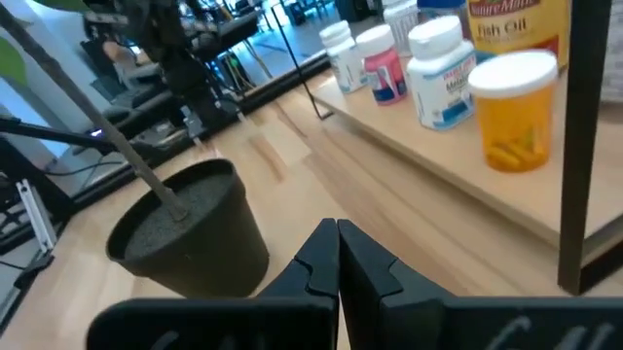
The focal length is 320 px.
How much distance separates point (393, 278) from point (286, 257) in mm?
254

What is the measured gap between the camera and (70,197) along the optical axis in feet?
2.219

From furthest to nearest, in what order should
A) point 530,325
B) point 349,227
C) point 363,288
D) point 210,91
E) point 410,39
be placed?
point 210,91, point 410,39, point 349,227, point 363,288, point 530,325

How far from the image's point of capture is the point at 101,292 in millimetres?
390

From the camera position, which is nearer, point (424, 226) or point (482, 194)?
point (482, 194)

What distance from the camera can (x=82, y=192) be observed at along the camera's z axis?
68.9cm

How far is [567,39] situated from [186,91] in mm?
603

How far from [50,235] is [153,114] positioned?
1.733ft

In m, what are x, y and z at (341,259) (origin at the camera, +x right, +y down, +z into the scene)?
(0.008, 0.022, 0.085)

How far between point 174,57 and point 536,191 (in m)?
0.603

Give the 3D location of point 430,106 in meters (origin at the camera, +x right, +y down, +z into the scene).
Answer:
(0.107, -0.062, 0.279)

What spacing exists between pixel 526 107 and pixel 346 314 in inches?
6.88

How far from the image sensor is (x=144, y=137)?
1.004 meters

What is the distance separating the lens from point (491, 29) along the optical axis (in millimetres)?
264

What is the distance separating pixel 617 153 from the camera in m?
0.195

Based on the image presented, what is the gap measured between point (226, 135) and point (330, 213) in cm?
39.8

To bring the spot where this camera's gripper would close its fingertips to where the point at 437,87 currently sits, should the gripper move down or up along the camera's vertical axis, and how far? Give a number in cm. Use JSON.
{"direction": "up", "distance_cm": 9.3}

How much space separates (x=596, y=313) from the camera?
0.035m

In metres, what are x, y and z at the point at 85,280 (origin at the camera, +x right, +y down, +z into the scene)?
(-0.309, 0.144, 0.431)

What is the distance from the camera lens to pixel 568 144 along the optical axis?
0.133 meters

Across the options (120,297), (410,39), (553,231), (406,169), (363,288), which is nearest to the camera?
(363,288)

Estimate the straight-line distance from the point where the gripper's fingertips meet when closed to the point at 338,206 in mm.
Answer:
229

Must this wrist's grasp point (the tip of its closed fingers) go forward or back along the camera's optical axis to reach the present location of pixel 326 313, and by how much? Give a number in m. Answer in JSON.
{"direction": "back", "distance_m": 0.074}

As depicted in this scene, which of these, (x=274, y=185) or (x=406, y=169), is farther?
(x=274, y=185)

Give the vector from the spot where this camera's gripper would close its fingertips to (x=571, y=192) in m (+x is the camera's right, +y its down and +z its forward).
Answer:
(0.112, -0.011, 0.037)

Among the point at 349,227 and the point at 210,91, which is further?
the point at 210,91

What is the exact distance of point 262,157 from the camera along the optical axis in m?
0.503
